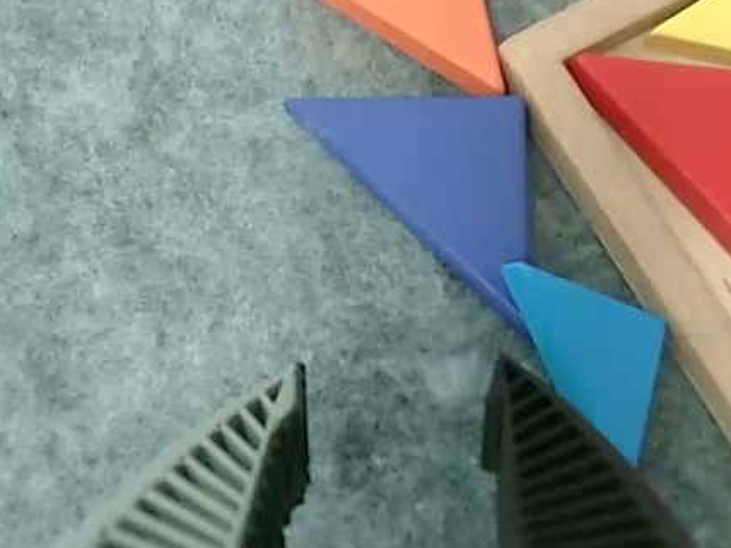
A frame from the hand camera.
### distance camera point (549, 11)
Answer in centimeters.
16

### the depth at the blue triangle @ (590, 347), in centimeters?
14

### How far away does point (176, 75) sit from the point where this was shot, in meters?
0.16

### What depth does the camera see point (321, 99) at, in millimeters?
153

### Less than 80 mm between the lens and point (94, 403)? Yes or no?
No

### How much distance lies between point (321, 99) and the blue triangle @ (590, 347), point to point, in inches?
3

